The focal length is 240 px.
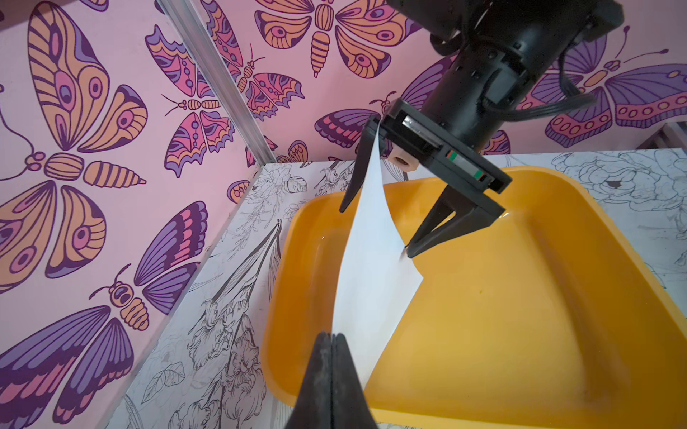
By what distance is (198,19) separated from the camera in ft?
1.414

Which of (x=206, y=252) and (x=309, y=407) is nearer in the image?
(x=309, y=407)

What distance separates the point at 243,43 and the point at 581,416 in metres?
0.653

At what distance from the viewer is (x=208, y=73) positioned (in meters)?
0.478

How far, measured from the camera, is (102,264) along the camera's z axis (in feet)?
1.112

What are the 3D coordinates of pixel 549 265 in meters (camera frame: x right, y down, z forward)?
(0.243, 0.056, 0.299)

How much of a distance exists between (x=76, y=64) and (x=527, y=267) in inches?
25.03

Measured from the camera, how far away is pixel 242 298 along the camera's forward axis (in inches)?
15.28

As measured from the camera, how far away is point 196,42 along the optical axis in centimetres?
44.6

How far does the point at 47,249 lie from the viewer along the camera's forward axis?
0.287m

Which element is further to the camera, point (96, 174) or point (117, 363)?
point (117, 363)

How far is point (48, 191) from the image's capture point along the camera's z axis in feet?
0.938

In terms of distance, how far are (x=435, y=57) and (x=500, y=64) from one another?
272 mm

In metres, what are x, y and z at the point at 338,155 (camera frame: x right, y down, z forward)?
(-0.016, -0.135, 0.583)

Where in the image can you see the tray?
(520, 316)

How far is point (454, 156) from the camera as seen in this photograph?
172 millimetres

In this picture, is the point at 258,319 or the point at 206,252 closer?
the point at 258,319

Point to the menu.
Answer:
(371, 283)

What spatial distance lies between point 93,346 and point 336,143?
1.736 feet
